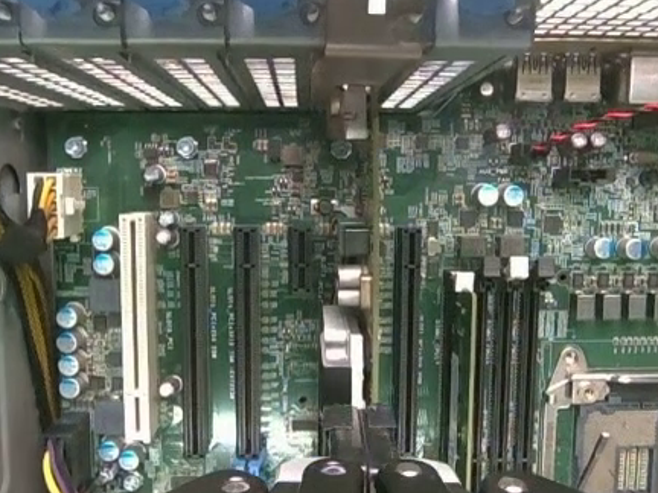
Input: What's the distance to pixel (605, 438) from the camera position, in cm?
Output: It's roughly 24.2cm from the lens.
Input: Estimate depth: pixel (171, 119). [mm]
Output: It's about 227mm away.
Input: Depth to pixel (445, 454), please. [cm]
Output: It's 24.1cm away.
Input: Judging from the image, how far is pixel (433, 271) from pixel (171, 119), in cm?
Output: That's roughly 11.7cm.
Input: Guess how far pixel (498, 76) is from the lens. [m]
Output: 0.221m, roughly.
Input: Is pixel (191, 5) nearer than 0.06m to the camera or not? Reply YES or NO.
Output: NO
